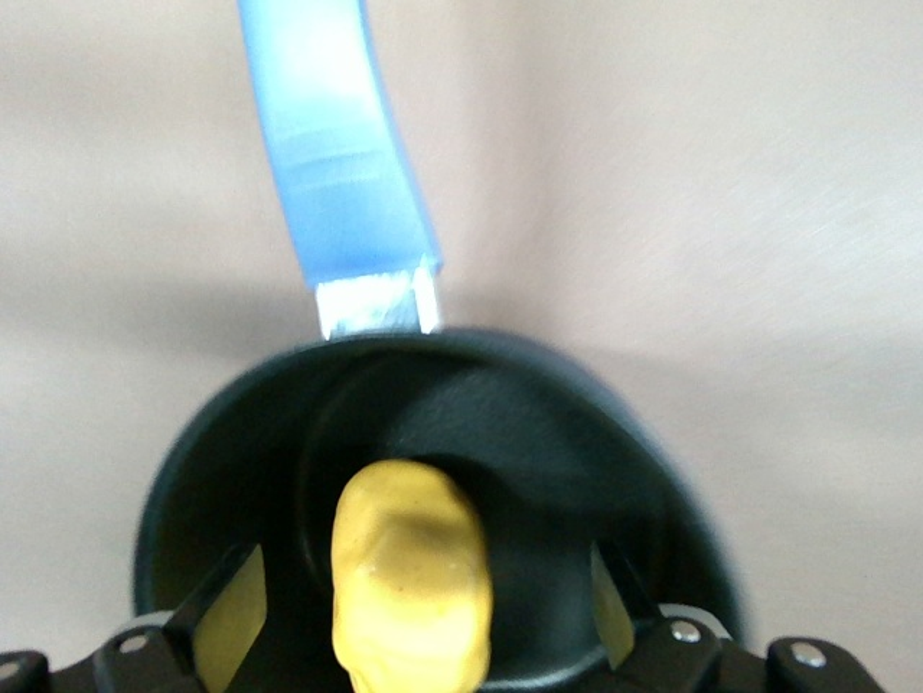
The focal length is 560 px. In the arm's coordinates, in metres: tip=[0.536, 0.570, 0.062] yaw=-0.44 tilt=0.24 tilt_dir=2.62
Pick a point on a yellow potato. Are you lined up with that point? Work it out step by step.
Yellow potato: at (413, 576)
Going straight down, the gripper lands at: (450, 518)
Gap right in the image ≈ -0.009 m
Gap up in the image ≈ -0.014 m
Image right, in the arm's axes = (cos(yaw), sin(yaw)) = (cos(-0.44), sin(-0.44)) = (0.905, -0.426)
Image up, in the arm's axes = (-sin(yaw), cos(yaw)) = (0.426, 0.905)
Move = gap right * image right + gap up * image up = -0.009 * (0.905, -0.426) + (-0.014) * (0.426, 0.905) = (-0.014, -0.009) m
Target = tip + move = (0.536, 0.570) + (-0.014, -0.009) = (0.522, 0.561) m
Distance to move = sqrt((-0.014)^2 + (-0.009)^2) = 0.017 m
Lined up (within 0.02 m)? 0.017 < 0.02, so yes
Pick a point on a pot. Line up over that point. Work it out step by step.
Pot: at (579, 432)
Going straight down, the gripper lands at: (450, 518)
Gap right in the image ≈ 0.041 m
Gap up in the image ≈ 0.023 m
Image right, in the arm's axes = (cos(yaw), sin(yaw)) = (cos(-0.44), sin(-0.44)) = (0.905, -0.426)
Image up, in the arm's axes = (-sin(yaw), cos(yaw)) = (0.426, 0.905)
Move = gap right * image right + gap up * image up = 0.041 * (0.905, -0.426) + 0.023 * (0.426, 0.905) = (0.047, 0.003) m
Target = tip + move = (0.536, 0.570) + (0.047, 0.003) = (0.583, 0.573) m
Distance to move = sqrt(0.047^2 + 0.003^2) = 0.047 m
Lined up before moving (within 0.02 m)? 0.047 >= 0.02, so no
